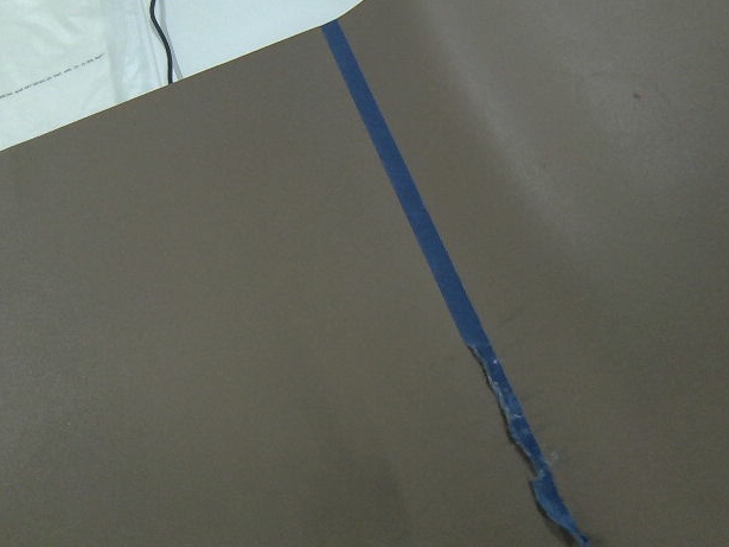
depth of the spot at (513, 278)
A rough figure will do. 24 centimetres
The spot at (413, 405) or the spot at (532, 150): which one is farther away from the camera? The spot at (532, 150)
What's the straight distance from the spot at (694, 536) over to the spot at (513, 278)? A rough figure will do. 12 centimetres
What distance separates the spot at (602, 530) from the camera? A rough figure will do. 20 centimetres
Work out how far the spot at (694, 536) is from the camera's viewpoint. A rough figure will do. 20 centimetres
